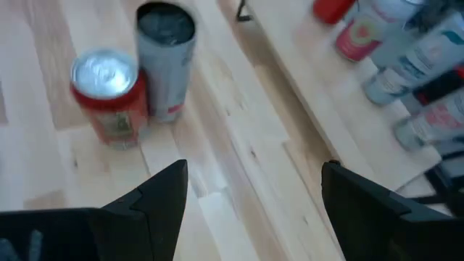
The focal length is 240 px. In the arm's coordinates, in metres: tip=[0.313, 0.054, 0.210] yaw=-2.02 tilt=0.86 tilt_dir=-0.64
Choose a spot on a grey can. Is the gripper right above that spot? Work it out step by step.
Grey can: at (166, 59)
Where the gripper would land: (208, 223)
Gap right in the picture ≈ -0.061 m
Gap up in the picture ≈ 0.120 m
Picture right, in the arm's axes = (cos(yaw), sin(yaw)) = (cos(-2.02), sin(-2.02)) = (-0.434, -0.901)
Picture up, in the arm's axes = (-sin(yaw), cos(yaw)) = (0.901, -0.434)
Move = gap right × picture right + gap up × picture up = -0.061 × (-0.434, -0.901) + 0.120 × (0.901, -0.434) = (0.135, 0.003) m
Target = tip + move = (0.313, 0.054) + (0.135, 0.003) = (0.448, 0.057) m
Distance to move = √(0.135² + 0.003²) = 0.135 m
Lined up (within 0.02 m)? 0.135 ≥ 0.02, so no
